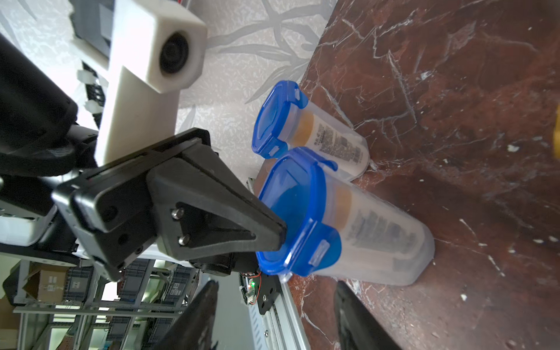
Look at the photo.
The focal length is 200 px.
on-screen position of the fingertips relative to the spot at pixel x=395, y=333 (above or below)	above
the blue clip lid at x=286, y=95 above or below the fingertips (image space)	above
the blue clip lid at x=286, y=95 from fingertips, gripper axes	right by 1.2 centimeters, up by 6.6 centimeters, forward by 15.8 centimeters
